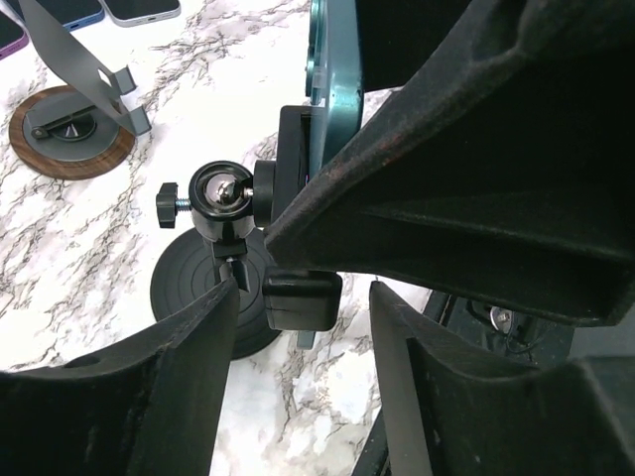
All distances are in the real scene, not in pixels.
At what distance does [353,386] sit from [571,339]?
0.770ft

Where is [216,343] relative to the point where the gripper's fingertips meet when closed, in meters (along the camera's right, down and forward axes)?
(-0.025, 0.012, -0.032)

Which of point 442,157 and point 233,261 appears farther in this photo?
point 233,261

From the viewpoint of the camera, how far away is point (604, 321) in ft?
0.248

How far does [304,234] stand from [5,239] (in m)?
0.304

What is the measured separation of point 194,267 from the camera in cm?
30.5

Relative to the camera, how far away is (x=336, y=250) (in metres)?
0.096

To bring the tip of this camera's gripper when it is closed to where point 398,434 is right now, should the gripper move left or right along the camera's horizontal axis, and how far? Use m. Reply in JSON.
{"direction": "right", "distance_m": 0.026}

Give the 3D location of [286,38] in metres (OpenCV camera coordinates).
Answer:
(-0.039, -0.232, 0.439)

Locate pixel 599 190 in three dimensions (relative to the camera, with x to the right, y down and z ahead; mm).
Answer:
(49, -9, 67)

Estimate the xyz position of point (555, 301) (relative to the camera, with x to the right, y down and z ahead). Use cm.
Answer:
(4.9, 1.2, 8.0)

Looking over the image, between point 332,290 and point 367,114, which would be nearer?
point 332,290

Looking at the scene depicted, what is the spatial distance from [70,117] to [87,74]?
0.143ft

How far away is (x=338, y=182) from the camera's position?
0.076 m

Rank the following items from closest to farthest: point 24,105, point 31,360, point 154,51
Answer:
point 31,360 → point 24,105 → point 154,51

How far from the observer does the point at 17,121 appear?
316mm

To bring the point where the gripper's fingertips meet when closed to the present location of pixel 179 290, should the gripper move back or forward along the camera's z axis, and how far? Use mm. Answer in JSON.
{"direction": "forward", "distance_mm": 149}

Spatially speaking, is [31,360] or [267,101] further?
[267,101]

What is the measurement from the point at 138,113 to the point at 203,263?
0.457ft

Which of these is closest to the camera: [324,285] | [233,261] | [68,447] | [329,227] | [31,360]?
[68,447]

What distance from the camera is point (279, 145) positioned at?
143mm

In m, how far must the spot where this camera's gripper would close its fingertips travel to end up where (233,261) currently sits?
0.044

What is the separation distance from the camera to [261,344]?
0.300 meters

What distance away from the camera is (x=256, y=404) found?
292 mm

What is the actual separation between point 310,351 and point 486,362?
0.256 m

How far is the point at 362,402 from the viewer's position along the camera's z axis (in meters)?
0.313
